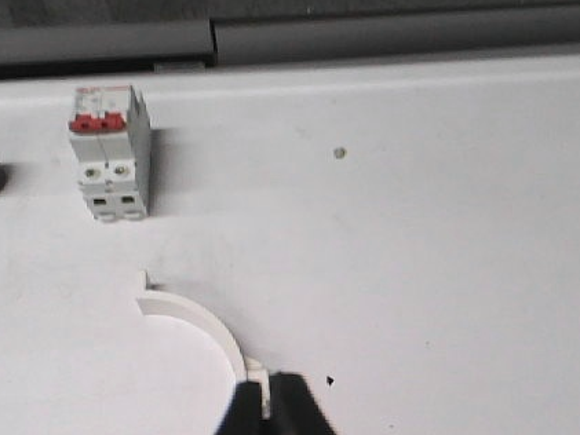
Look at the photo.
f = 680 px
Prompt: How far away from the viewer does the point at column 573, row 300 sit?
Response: Roughly 40.6 centimetres from the viewpoint.

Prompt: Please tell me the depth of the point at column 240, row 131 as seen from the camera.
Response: Approximately 48.5 centimetres.

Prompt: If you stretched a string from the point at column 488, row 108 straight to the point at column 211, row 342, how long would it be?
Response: About 26.1 centimetres, straight-line.

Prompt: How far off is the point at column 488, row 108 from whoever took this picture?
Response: Around 49.5 centimetres.

